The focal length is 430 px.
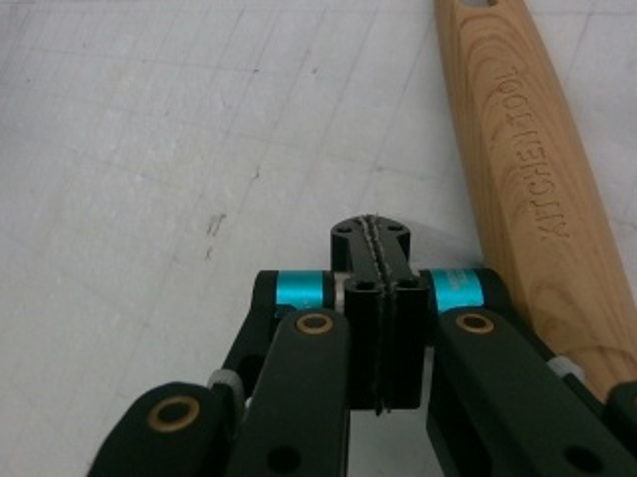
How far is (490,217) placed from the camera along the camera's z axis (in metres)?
0.095

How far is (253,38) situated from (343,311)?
0.118 m

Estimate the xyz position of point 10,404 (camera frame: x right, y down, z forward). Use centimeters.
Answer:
(-12.1, 6.5, 16.9)

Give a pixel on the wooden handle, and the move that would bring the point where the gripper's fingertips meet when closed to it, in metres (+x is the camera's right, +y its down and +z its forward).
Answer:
(538, 179), offset (0.036, -0.019, -0.023)

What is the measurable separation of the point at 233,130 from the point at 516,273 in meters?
0.105

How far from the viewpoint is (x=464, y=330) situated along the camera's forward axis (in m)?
0.065

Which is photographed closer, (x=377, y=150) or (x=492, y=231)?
(x=492, y=231)

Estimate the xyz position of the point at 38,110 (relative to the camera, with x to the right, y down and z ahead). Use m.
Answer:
(-0.144, -0.066, 0.222)

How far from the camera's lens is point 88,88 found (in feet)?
0.667

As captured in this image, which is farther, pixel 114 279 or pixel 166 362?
pixel 114 279

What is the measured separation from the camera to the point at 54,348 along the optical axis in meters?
0.165

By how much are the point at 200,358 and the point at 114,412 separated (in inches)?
1.56

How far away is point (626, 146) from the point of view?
0.090m

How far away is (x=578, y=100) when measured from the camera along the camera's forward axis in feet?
0.317

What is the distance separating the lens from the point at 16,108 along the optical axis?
0.772ft

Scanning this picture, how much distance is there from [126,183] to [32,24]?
0.163m

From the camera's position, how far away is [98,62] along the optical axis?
20.5 cm

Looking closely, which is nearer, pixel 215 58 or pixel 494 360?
pixel 494 360
